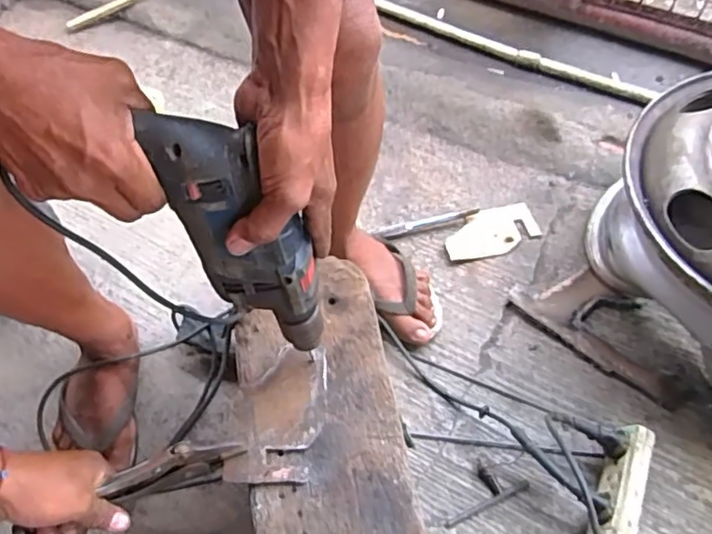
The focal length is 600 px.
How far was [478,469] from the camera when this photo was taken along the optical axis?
703 mm

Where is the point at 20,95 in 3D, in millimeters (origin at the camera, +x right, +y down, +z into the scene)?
(-196, -99, 357)

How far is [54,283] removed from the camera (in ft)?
1.842

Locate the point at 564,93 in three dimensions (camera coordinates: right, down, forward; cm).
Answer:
(37.4, -31.0, 114.1)

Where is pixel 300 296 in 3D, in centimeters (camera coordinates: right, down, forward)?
(-4.5, 2.5, 48.4)

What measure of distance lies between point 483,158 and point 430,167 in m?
0.094

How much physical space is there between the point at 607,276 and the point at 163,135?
0.666 metres

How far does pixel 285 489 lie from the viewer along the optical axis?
54.1 cm

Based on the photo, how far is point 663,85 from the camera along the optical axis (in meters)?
1.173

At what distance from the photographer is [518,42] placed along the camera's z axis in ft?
4.181

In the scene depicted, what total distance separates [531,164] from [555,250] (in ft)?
0.614

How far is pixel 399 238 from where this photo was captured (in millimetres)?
938

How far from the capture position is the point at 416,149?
42.24 inches

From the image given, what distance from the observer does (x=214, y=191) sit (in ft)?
1.374

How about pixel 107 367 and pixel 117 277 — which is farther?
pixel 117 277

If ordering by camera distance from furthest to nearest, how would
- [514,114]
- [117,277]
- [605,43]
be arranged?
[605,43] > [514,114] > [117,277]

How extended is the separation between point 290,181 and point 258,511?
1.032 ft

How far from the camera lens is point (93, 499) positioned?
1.637 ft

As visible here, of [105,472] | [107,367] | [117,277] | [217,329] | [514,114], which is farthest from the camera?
[514,114]

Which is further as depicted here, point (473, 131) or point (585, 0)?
point (585, 0)

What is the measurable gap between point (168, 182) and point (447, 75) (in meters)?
0.878

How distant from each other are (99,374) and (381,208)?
0.493 m

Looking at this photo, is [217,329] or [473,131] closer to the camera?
[217,329]
